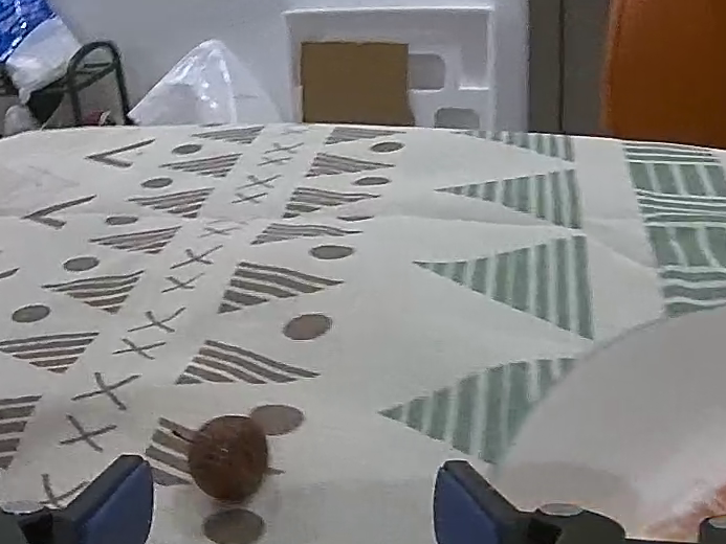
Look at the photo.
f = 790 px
1. Width across the brown fruit at (x=229, y=447), please. I need it in centimetres.
2.4cm
2. Work out how far the brown fruit at (x=229, y=447) is from the camera's viewpoint. I need it in centimetres.
23.2cm
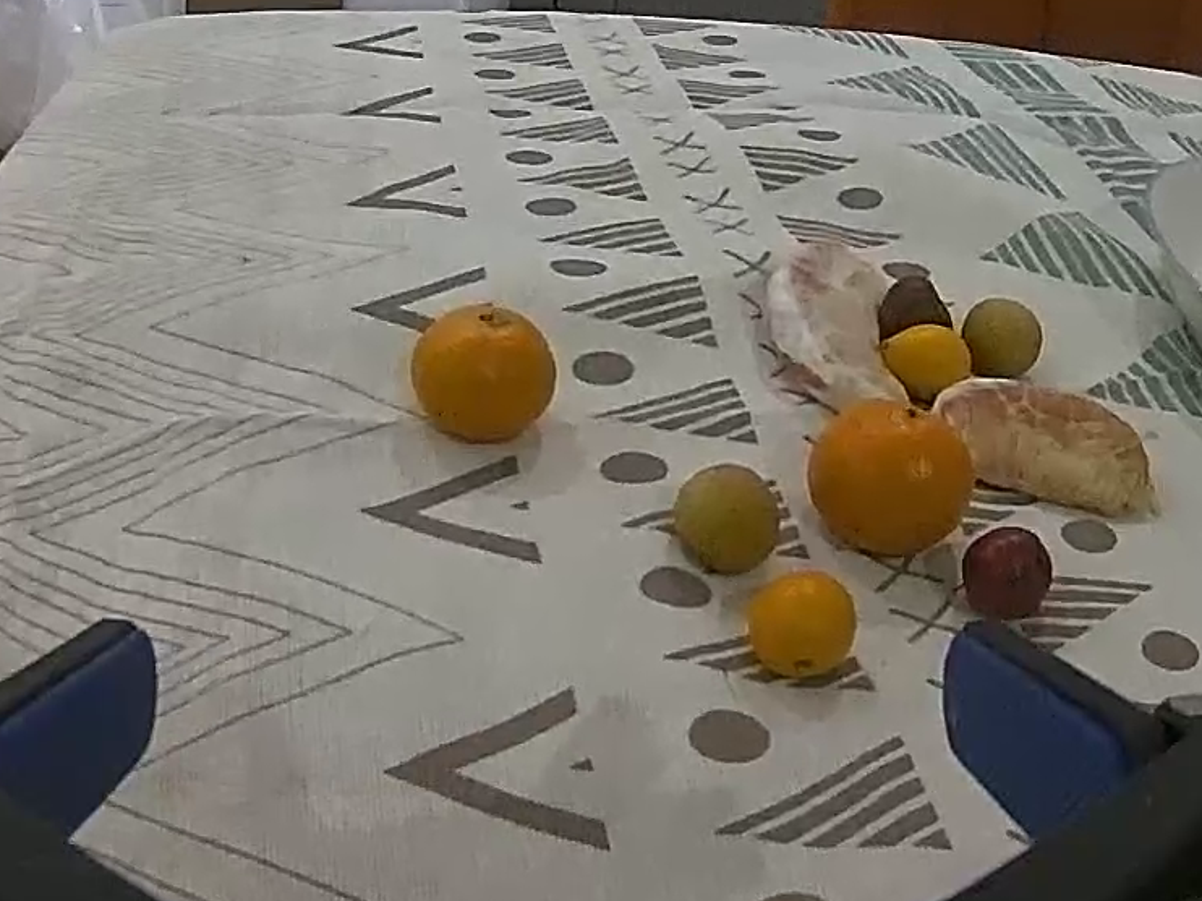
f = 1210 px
3. Width across the small orange fruit at (x=483, y=370), please. I need it in centimetres.
4.0cm
4. Work out how far the small orange fruit at (x=483, y=370) is from the camera's viewpoint. I need it in centimetres.
32.6cm
